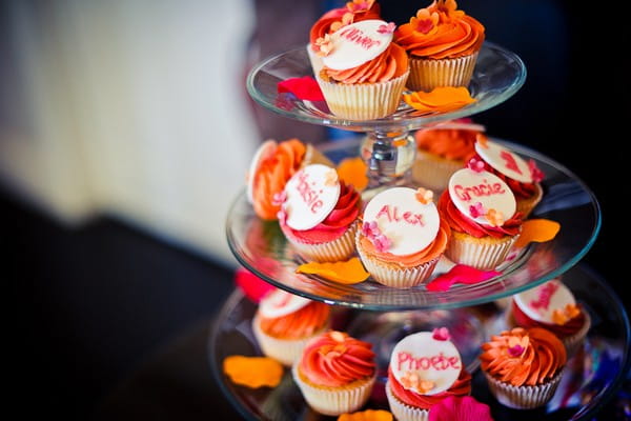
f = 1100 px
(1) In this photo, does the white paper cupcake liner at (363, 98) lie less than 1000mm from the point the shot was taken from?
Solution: yes
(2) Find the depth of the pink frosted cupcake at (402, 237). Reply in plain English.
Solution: Its depth is about 775mm.
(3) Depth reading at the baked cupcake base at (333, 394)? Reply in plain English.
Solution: It's roughly 839mm from the lens.
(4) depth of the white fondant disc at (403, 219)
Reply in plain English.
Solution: About 779mm.
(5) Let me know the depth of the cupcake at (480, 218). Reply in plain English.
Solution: Somewhere near 786mm.
